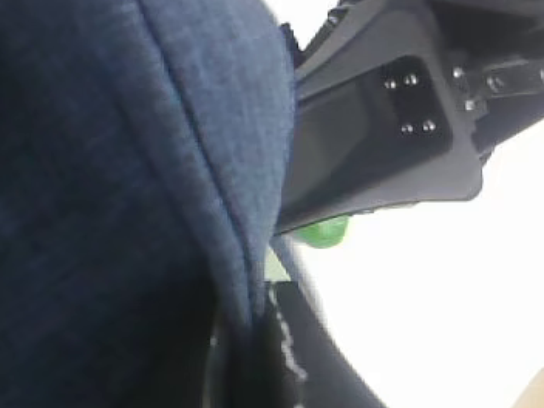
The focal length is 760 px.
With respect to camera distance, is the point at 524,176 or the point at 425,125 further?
the point at 524,176

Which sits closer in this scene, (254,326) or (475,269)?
(254,326)

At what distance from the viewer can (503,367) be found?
0.499 m

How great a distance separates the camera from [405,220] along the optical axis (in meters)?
0.481

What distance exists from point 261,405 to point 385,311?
0.373 metres

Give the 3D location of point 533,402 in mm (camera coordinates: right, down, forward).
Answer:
(484, 365, 1489)

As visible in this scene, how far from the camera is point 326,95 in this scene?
0.207 m

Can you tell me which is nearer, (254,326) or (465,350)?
(254,326)

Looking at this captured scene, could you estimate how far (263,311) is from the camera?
0.106m

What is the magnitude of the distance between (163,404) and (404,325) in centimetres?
40.0

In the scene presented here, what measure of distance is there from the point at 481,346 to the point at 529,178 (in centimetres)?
12.3

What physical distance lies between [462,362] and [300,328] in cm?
40.8

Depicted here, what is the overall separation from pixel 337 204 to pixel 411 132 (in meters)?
0.030

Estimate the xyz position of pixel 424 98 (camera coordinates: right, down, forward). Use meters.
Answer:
(0.042, -0.029, 0.212)

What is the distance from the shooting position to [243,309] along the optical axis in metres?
0.103

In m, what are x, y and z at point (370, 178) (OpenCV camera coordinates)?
(0.027, -0.007, 0.212)

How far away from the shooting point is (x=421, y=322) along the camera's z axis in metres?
0.475

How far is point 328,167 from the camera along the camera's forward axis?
0.694ft

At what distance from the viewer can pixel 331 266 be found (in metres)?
0.450

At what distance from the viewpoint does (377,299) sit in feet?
1.518

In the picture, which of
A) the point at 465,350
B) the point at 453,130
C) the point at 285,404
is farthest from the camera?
the point at 465,350

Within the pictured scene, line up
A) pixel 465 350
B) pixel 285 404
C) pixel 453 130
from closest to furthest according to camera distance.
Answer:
pixel 285 404 → pixel 453 130 → pixel 465 350

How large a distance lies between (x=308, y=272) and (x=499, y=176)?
167 mm
